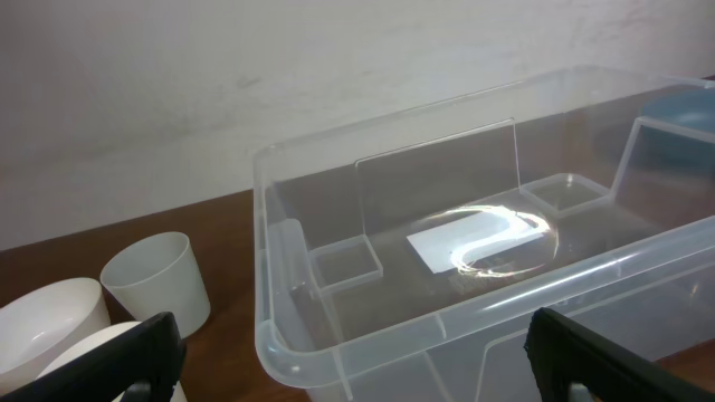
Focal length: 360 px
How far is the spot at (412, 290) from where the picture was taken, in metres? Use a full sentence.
The spot at (412, 290) is at a depth of 0.338 metres.
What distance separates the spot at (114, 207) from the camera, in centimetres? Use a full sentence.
The estimated depth of the spot at (114, 207) from the camera is 58.3 centimetres.
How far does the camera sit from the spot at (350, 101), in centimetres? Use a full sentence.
Relative to the camera, the spot at (350, 101) sits at a depth of 57.8 centimetres.
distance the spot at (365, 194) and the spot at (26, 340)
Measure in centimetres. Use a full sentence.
A string stretched from the spot at (365, 194) to the spot at (26, 340) would measure 36.9 centimetres.
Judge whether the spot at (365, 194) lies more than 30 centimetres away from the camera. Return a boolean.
true
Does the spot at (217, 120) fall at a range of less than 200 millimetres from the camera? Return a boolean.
false
